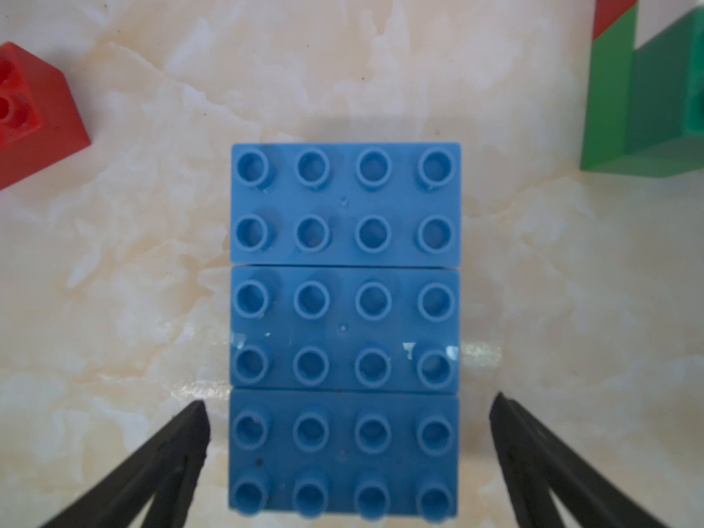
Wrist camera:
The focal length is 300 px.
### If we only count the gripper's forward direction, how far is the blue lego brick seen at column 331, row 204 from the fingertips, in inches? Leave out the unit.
0.6

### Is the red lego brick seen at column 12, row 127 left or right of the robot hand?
left

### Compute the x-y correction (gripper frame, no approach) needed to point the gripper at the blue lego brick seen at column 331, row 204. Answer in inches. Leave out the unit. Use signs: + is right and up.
(-0.3, 2.5)

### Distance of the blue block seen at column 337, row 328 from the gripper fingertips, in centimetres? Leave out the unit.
3.7

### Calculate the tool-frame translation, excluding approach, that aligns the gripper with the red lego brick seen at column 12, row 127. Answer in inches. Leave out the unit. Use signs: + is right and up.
(-4.7, 3.1)

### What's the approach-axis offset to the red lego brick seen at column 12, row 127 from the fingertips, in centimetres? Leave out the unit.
4.7

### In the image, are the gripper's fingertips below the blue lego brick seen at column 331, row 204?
yes

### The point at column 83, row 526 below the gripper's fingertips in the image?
yes

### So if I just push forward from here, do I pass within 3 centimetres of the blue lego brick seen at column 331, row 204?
no

